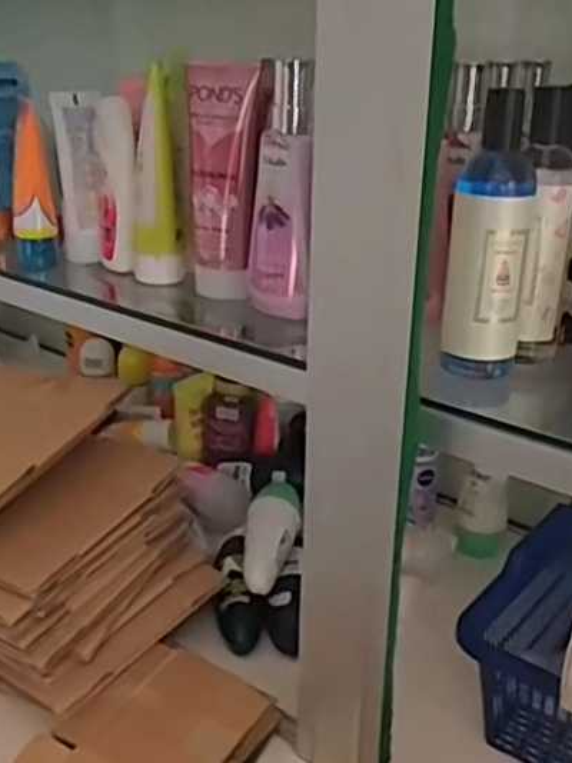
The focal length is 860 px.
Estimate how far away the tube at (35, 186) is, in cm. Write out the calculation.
Edge pixels: (30, 101), (30, 273)
Real size ≈ 13.3 cm
Size in the image = 273 − 101 = 172 px
Distance from the camera = focal length × real size ÷ size in the image = 860 × 13.3 ÷ 172 = 66.5 cm
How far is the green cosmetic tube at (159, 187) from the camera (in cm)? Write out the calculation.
Edge pixels: (159, 63), (159, 286)
Real size ≈ 16.4 cm
Size in the image = 286 − 63 = 223 px
Distance from the camera = focal length × real size ÷ size in the image = 860 × 16.4 ÷ 223 = 63.2 cm
